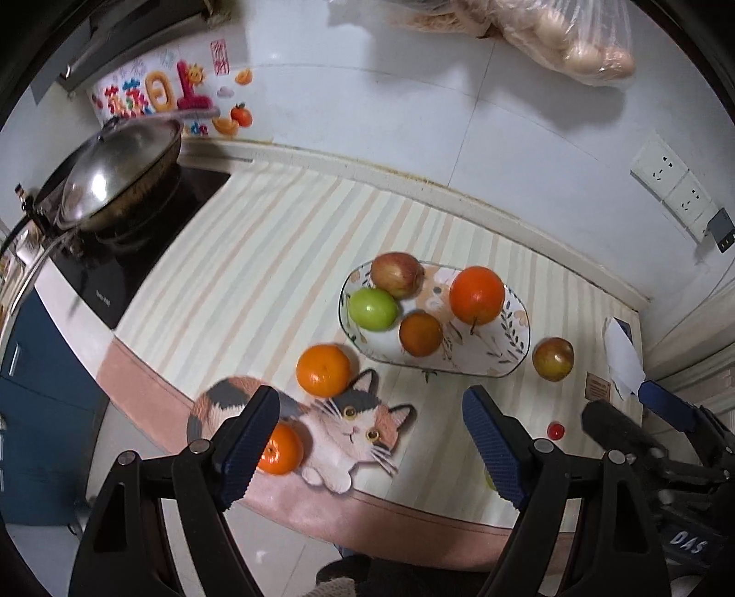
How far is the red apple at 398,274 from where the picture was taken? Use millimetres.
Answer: 339 mm
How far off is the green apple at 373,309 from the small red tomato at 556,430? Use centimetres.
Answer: 31.6 cm
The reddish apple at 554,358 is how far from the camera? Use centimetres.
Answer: 32.7 cm
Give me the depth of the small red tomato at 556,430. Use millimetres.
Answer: 312 mm
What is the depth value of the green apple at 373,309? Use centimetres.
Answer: 32.9 cm
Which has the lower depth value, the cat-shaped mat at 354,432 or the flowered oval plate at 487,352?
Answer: The cat-shaped mat
